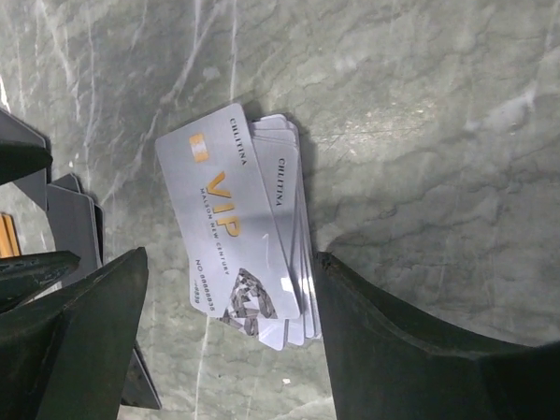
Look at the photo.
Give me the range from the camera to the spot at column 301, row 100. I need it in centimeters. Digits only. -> 14.4
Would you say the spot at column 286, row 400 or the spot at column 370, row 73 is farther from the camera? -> spot at column 286, row 400
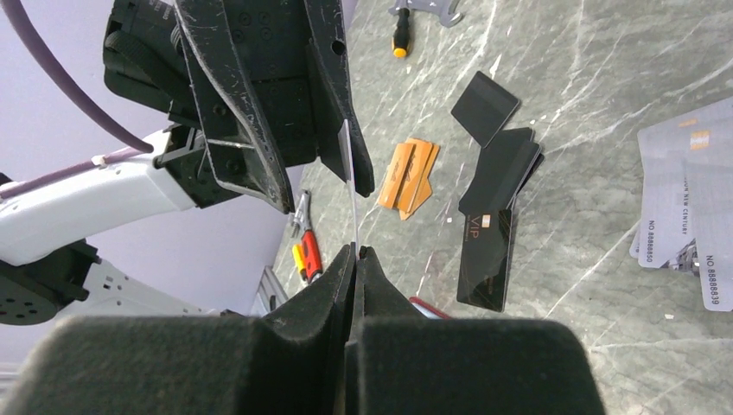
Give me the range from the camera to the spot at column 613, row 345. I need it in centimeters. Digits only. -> 22.9
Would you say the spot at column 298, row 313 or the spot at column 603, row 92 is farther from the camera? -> spot at column 603, row 92
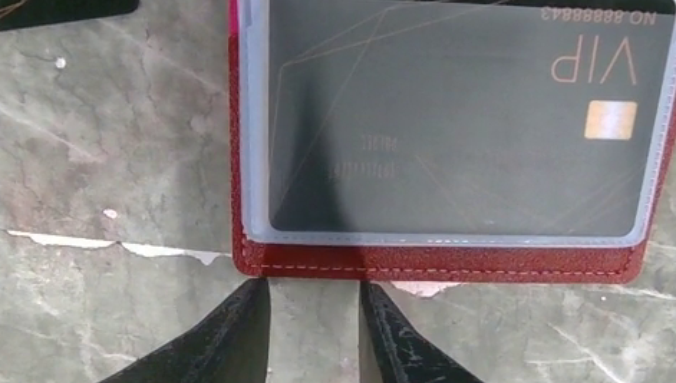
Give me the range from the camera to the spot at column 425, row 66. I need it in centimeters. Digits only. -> 13.2
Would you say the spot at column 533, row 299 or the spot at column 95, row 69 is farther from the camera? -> spot at column 533, row 299
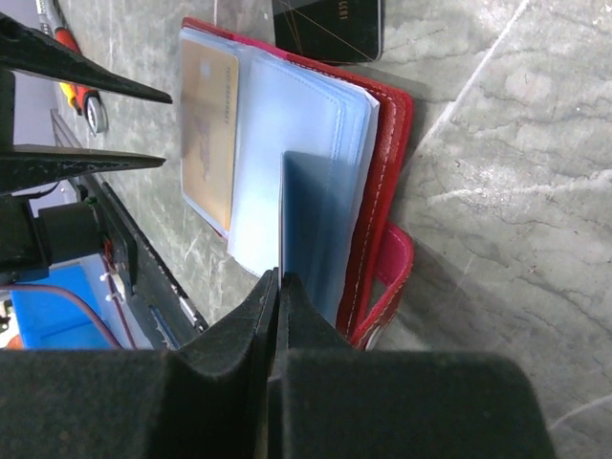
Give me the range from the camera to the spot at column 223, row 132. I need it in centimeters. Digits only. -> 19.2
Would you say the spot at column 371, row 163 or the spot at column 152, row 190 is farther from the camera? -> spot at column 152, row 190
